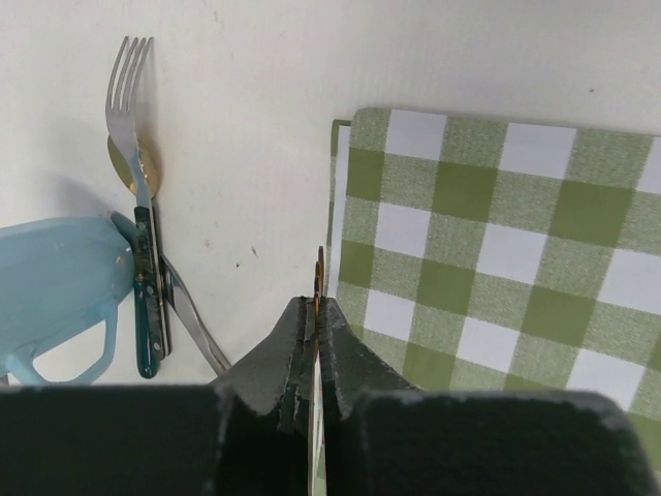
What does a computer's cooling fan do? It moves air through the computer to carry heat away from its parts.
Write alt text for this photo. A robot gripper reaches over a white table set with cutlery, a mug and a checked cloth.
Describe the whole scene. A dark gripper points down over a white surface from the bottom of the view. On the left, a light blue mug lies on its side by some cutlery, including a fork. On the right is a green and white checked cloth.
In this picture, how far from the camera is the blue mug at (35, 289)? About 240 millimetres from the camera.
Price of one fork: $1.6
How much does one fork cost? $1.6
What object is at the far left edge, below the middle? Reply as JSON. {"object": "light blue mug"}
